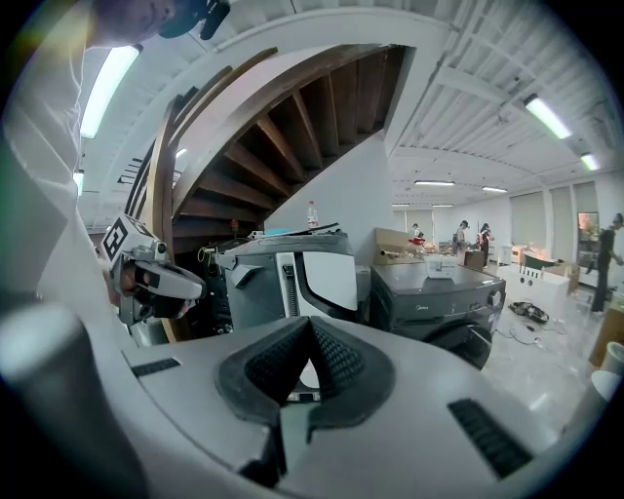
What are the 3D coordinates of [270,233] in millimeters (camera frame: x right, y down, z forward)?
(-259, -82, 863)

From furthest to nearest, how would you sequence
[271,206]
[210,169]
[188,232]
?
1. [271,206]
2. [188,232]
3. [210,169]

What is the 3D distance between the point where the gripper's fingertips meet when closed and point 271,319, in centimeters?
59.6

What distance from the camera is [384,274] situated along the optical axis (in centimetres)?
72.9

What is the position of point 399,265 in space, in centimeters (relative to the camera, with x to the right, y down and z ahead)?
(56.3, 12.2, 88.1)

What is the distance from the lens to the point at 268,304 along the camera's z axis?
0.61 meters

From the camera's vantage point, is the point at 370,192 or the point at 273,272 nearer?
the point at 273,272

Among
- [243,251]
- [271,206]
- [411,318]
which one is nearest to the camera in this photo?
[411,318]

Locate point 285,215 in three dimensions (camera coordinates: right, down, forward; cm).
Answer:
(-38.1, -42.1, 193.6)

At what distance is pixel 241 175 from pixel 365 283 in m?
1.48

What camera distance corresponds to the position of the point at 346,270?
26.36 inches

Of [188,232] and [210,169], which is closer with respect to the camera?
[210,169]

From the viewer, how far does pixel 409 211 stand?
4.76 meters

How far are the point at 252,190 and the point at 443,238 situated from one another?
602.4cm

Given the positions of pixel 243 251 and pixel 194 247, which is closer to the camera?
pixel 243 251

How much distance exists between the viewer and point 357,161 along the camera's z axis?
68.09 inches

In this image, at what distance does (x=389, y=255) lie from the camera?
119.8cm

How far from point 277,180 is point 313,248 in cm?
119.6

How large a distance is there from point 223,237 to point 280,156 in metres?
1.06

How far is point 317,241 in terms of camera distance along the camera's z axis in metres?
0.66

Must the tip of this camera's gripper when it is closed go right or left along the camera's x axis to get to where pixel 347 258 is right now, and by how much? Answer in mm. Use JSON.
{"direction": "right", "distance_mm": 166}

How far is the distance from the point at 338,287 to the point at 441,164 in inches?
150.57

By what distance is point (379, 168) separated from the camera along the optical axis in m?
1.72

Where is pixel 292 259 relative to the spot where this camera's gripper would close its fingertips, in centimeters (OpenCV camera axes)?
(-7.8, 0.0, 50.0)

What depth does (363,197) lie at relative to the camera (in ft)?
5.89

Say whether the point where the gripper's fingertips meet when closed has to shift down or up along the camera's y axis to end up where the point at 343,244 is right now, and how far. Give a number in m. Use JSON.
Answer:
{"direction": "up", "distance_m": 0.067}

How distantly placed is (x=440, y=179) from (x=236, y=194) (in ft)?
15.98
